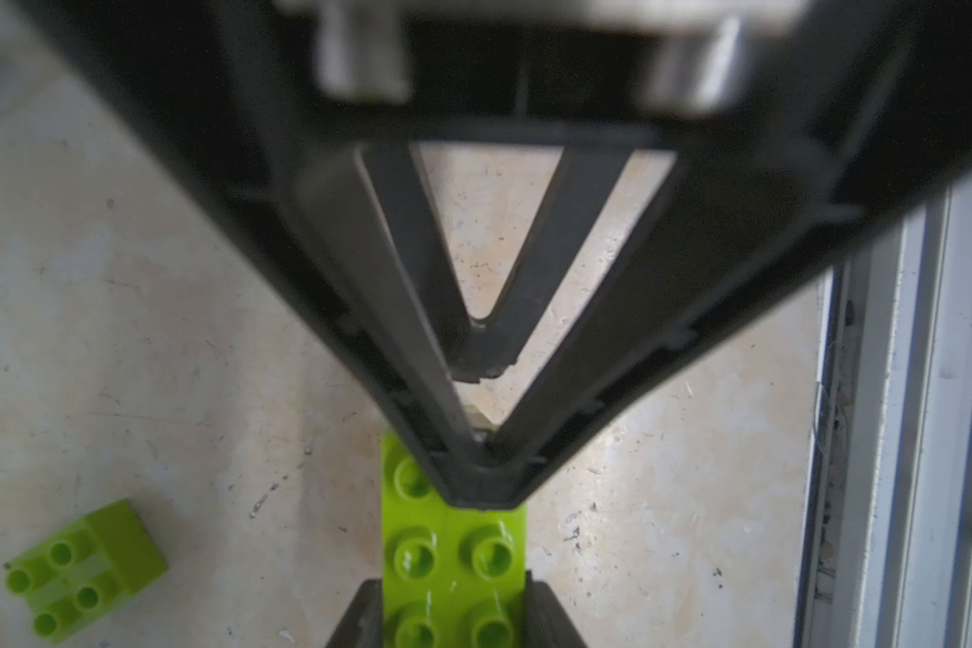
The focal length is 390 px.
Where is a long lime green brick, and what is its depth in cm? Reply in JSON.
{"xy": [97, 562], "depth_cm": 12.9}
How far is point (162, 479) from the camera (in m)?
0.146
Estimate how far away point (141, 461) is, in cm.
14.6
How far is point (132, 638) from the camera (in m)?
0.147
